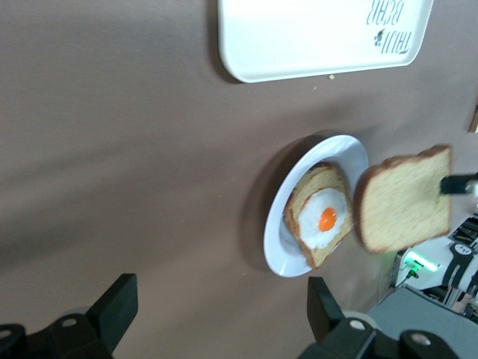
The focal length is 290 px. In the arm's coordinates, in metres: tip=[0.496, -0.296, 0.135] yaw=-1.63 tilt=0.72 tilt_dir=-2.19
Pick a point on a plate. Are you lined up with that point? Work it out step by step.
Plate: pixel (342, 149)
Going straight down, the gripper lands at: (137, 198)
Error right in the image ~ 0.268 m
Error up in the image ~ -0.004 m
Image right, in the arm's axes = (cos(yaw), sin(yaw)) = (cos(-1.63), sin(-1.63)) = (-0.059, -0.998)
Image up, in the arm's axes = (-sin(yaw), cos(yaw)) = (0.998, -0.059)
Move = error right * image right + error up * image up = 0.268 * (-0.059, -0.998) + (-0.004) * (0.998, -0.059) = (-0.020, -0.267) m
Target = tip + move = (0.496, -0.296) + (-0.020, -0.267) = (0.476, -0.563) m
Distance to move = sqrt((-0.020)**2 + (-0.267)**2) = 0.268 m
Lined up (within 0.02 m)? 0.268 >= 0.02, so no
